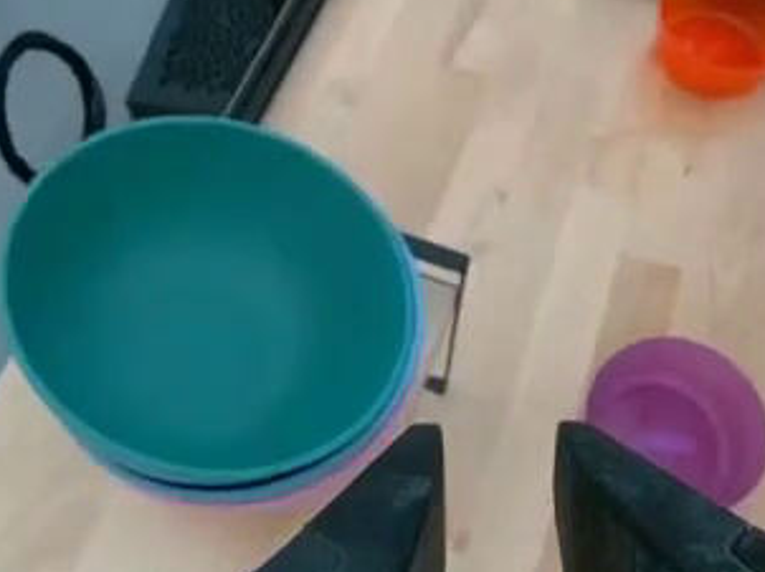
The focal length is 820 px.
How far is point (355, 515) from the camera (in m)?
0.076
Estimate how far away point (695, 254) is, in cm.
62.0
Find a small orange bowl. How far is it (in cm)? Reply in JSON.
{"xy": [728, 13], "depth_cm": 71.3}
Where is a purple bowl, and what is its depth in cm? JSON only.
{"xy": [672, 401], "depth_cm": 56.6}
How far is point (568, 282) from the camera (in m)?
0.605
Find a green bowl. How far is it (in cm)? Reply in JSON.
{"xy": [211, 317], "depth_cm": 33.4}
